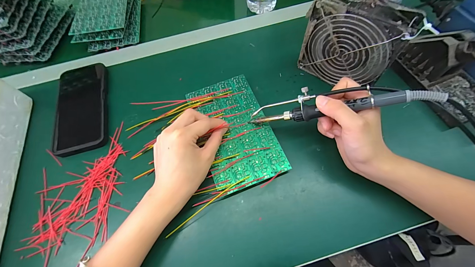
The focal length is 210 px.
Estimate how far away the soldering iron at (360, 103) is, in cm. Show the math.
Edges: (250, 120), (448, 94)
True span across the view ≈ 24.0 cm
Span in pixels = √((448 - 250)² + (120 - 94)²) = 200 px
Distance from the camera = focal length · true span / span in pixels = 210 · 24.0 / 200 = 25.2 cm
